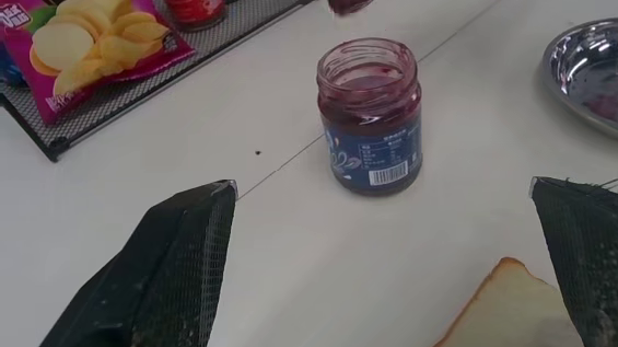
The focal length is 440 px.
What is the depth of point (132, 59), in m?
0.364
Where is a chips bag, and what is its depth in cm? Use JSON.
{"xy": [83, 24], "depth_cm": 32.1}
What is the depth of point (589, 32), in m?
0.321
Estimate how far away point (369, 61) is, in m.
0.231
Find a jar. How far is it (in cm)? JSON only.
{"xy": [368, 76], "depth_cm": 22.5}
